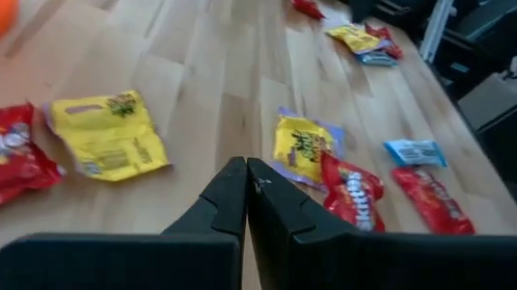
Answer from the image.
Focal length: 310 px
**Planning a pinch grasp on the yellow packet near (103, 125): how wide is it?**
64 millimeters.

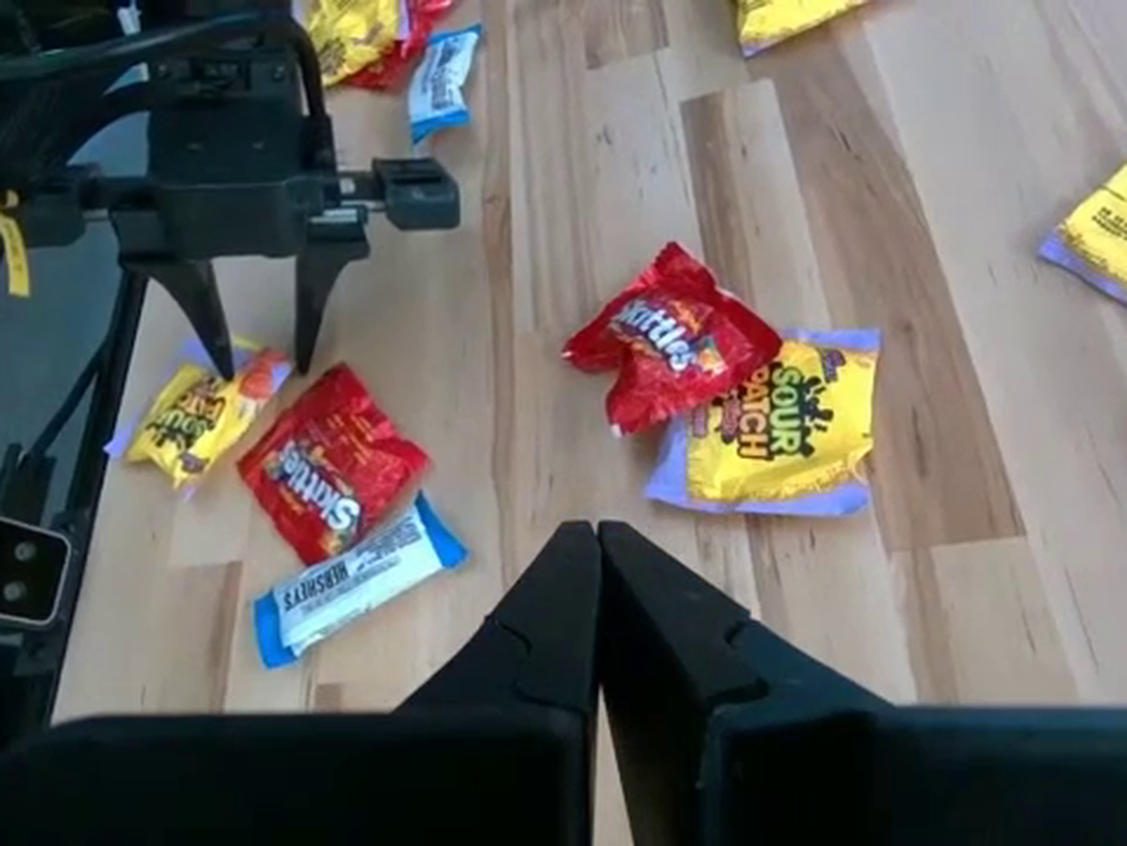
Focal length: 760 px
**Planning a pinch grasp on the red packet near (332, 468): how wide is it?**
71 millimeters.

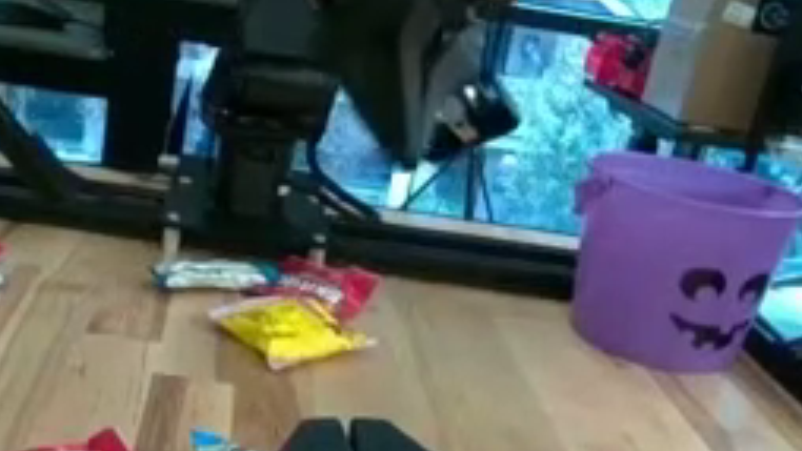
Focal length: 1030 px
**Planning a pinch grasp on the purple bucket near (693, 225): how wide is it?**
116 millimeters.

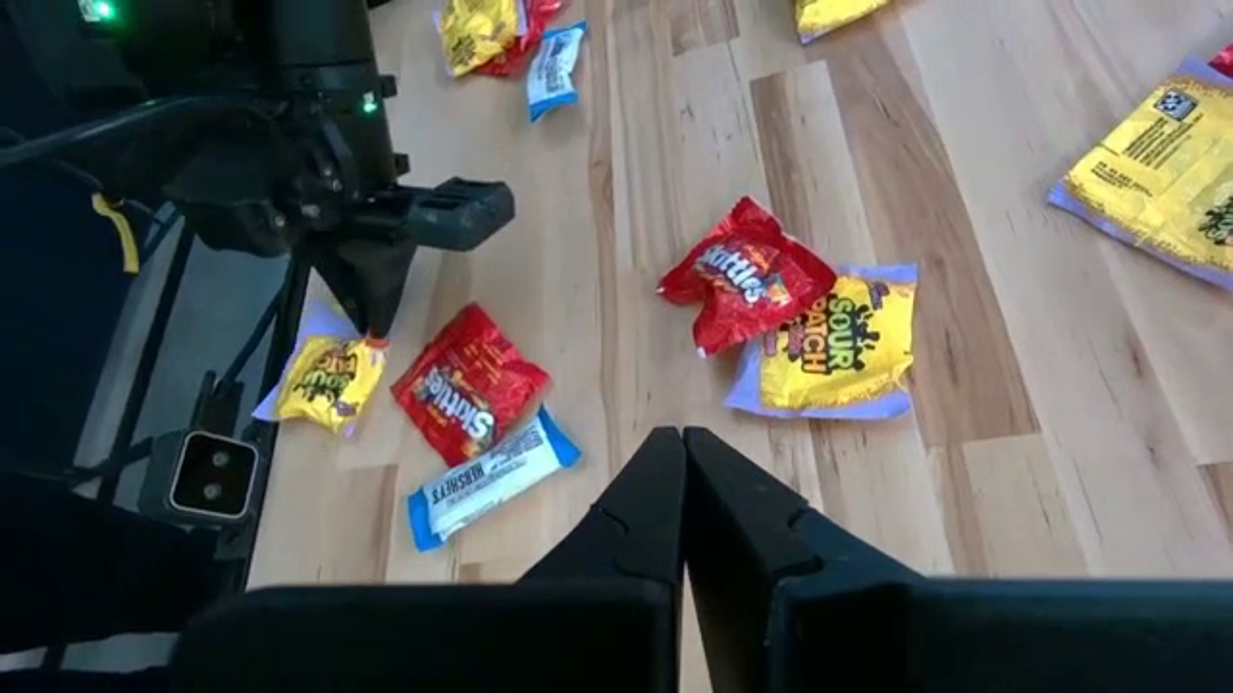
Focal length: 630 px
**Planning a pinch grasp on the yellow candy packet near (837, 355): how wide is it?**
60 millimeters.

